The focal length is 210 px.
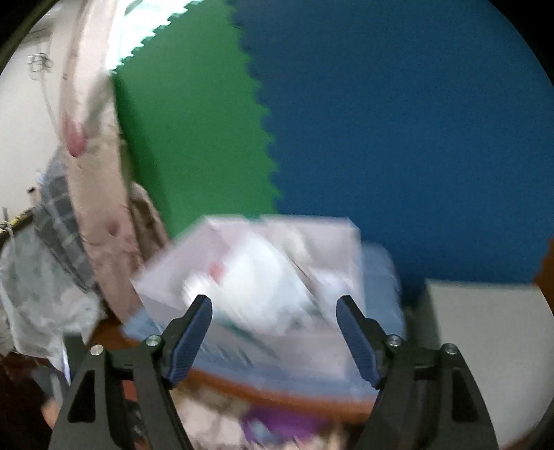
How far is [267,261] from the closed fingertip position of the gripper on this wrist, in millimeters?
131

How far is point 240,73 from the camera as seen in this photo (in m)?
0.403

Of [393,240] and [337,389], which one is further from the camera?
[393,240]

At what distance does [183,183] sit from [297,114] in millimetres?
455

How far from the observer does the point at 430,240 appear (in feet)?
1.493

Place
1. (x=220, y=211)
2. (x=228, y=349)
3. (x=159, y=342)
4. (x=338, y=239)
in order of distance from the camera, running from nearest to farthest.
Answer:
(x=159, y=342) → (x=228, y=349) → (x=338, y=239) → (x=220, y=211)

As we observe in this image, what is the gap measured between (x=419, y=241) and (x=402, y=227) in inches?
2.56

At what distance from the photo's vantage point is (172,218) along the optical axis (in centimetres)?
77.5

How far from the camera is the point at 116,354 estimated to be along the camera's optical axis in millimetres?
64

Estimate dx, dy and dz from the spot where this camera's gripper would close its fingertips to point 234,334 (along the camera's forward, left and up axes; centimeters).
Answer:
(9.4, 4.6, -7.4)

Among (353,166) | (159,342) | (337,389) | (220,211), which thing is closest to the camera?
(159,342)

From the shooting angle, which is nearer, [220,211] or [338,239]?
[338,239]

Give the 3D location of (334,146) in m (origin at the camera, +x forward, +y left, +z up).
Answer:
(0.446, -0.142, 0.212)

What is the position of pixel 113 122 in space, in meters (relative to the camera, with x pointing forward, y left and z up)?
(0.526, 0.589, 0.425)

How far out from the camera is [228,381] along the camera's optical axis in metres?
0.227

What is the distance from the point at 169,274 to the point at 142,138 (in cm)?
64.1

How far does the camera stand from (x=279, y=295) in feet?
0.791

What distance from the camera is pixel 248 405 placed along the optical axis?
1.185 feet

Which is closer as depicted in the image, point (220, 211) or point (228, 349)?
point (228, 349)

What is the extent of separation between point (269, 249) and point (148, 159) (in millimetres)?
716

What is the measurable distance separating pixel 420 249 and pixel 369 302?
28.9 cm

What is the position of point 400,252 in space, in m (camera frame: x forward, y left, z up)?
(0.506, -0.346, -0.038)

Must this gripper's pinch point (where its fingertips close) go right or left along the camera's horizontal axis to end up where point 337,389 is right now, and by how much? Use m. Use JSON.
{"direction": "right", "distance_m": 0.076}

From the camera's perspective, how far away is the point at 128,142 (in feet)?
2.174

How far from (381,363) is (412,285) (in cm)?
60.7

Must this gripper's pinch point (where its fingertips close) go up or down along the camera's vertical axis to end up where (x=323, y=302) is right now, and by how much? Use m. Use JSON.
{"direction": "down", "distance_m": 0.053}

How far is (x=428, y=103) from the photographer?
291mm
